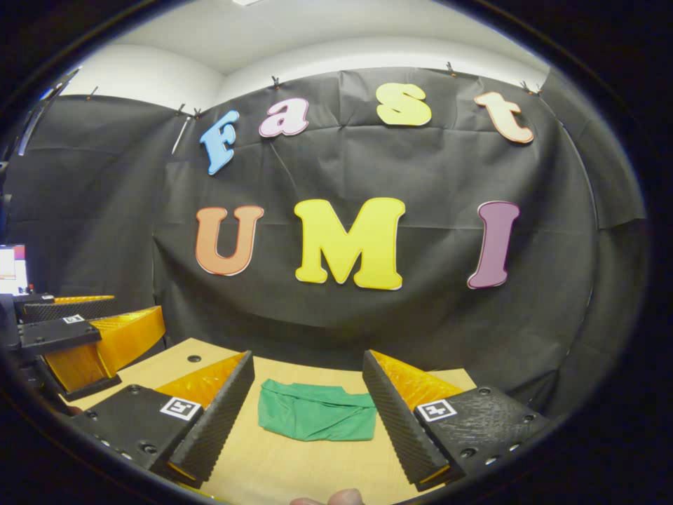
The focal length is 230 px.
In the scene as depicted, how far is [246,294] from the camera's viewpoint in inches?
30.72

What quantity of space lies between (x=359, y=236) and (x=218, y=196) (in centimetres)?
61.0

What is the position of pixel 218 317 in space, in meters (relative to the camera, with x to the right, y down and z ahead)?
(-0.495, 0.313, 0.817)

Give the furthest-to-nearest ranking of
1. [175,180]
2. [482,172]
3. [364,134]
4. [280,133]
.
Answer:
[175,180] > [280,133] > [364,134] > [482,172]

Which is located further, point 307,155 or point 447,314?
point 307,155

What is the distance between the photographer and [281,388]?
0.549m

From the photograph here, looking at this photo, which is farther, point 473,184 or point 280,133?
point 280,133

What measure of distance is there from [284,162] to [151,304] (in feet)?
3.086

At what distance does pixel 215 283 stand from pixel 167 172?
718 mm

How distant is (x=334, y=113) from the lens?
2.254 ft

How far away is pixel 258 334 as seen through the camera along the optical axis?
789mm

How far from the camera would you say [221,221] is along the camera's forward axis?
800 mm

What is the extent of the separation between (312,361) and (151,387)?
60.7cm

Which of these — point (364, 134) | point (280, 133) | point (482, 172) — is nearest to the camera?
point (482, 172)

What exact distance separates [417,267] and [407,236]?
0.357 ft

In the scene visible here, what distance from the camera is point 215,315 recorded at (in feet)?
2.690

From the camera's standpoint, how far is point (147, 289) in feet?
2.439

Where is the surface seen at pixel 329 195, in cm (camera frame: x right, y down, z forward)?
(-2.1, -21.2, 71.2)

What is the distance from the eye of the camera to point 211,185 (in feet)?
2.691

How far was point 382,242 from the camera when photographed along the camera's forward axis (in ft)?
2.208

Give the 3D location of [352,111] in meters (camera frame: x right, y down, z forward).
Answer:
(0.076, -0.585, 0.669)

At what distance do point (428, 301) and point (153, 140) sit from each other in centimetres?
144.7

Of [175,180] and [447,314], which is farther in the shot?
[175,180]
